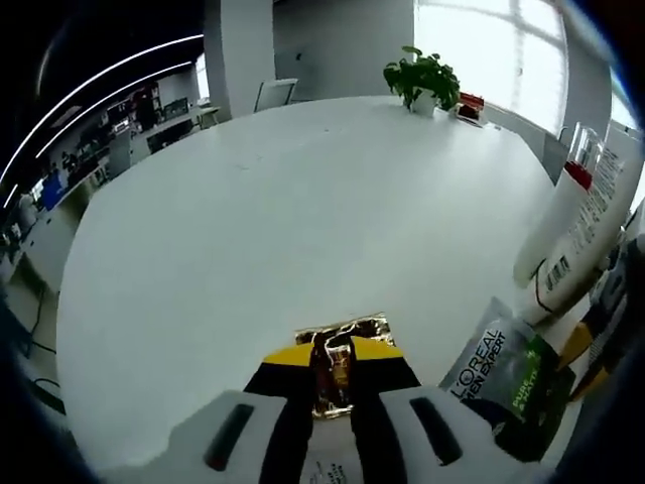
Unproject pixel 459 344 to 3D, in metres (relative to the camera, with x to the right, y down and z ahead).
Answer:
(0.094, 0.073, 0.117)

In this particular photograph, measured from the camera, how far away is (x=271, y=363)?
3.09 inches

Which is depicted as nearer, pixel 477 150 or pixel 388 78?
pixel 477 150

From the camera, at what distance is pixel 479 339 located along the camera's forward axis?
0.380ft

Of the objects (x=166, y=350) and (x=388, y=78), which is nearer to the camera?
(x=166, y=350)

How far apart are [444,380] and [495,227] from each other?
0.20 meters

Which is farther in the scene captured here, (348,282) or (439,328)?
(348,282)

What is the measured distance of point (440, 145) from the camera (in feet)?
1.37

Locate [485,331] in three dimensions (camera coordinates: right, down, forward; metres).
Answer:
(0.121, 0.069, 0.119)

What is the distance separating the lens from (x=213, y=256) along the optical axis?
0.18m

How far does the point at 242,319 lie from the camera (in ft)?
0.46

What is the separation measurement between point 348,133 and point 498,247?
0.40 meters

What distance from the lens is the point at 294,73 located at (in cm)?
246.5

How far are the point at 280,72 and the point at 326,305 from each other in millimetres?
3747

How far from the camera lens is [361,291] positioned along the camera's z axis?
0.16 meters

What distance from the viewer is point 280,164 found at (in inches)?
12.77

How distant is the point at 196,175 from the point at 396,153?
0.37m

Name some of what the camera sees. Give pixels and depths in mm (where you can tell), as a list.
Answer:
- pouch (509, 378)
- crumpled gold foil sachet (343, 341): 128 mm
- white table (262, 222): 219 mm
- potted plant (423, 79): 619 mm
